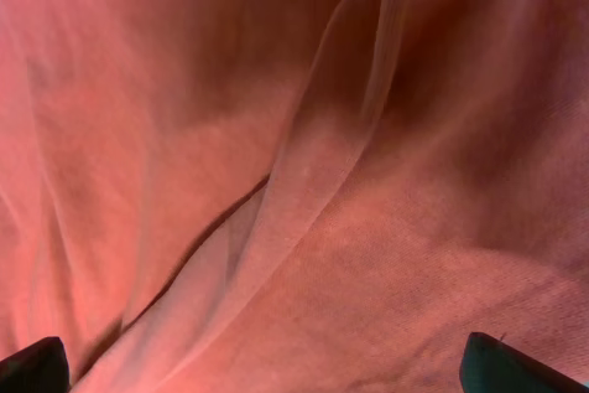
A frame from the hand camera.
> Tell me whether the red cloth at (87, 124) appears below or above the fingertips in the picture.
Above.
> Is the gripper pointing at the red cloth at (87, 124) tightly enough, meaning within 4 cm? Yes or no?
No.
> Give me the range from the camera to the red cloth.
~17.9 cm.
